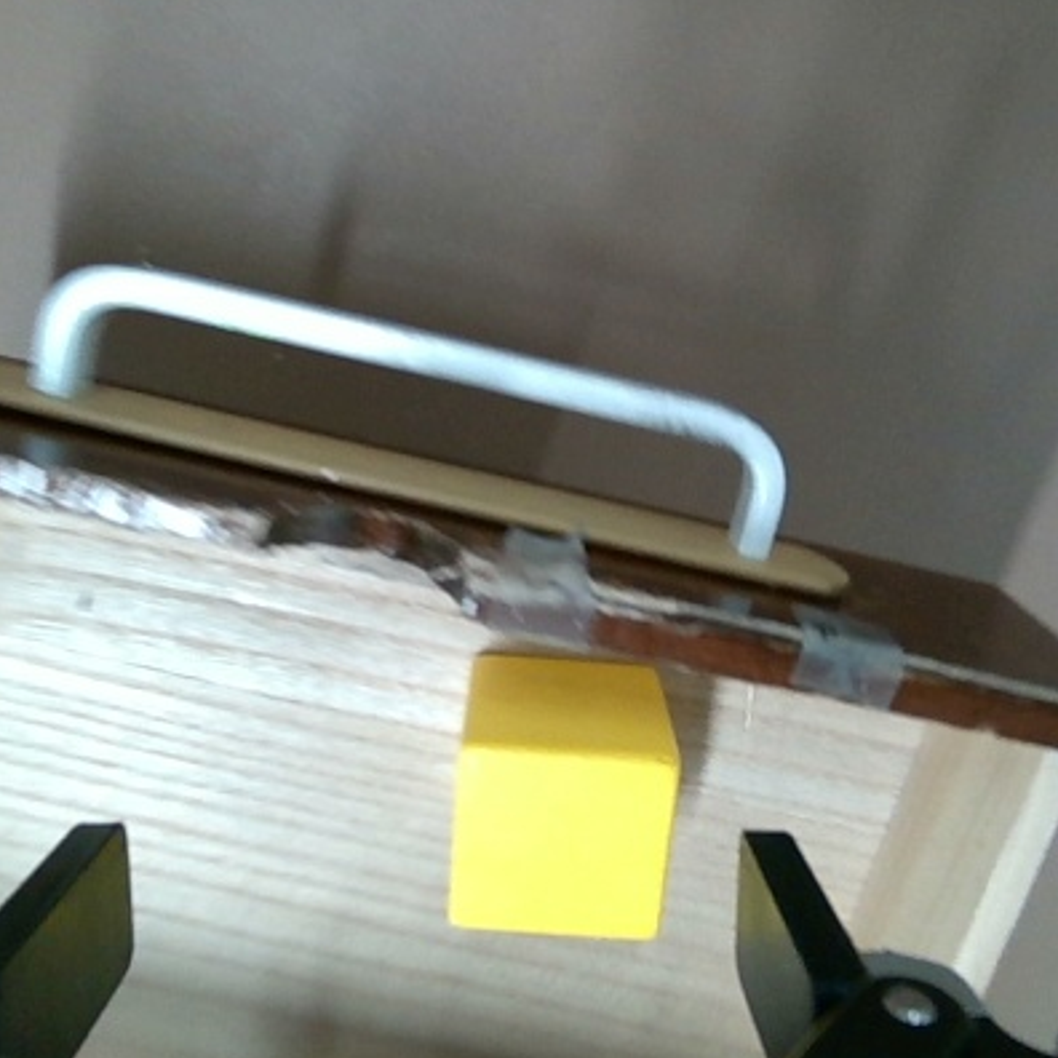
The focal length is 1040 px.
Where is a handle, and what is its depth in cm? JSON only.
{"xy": [423, 370], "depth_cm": 22.4}
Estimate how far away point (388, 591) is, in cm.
27.0
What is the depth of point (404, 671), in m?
0.277
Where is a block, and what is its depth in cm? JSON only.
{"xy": [570, 794], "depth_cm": 23.2}
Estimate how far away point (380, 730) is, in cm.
28.3
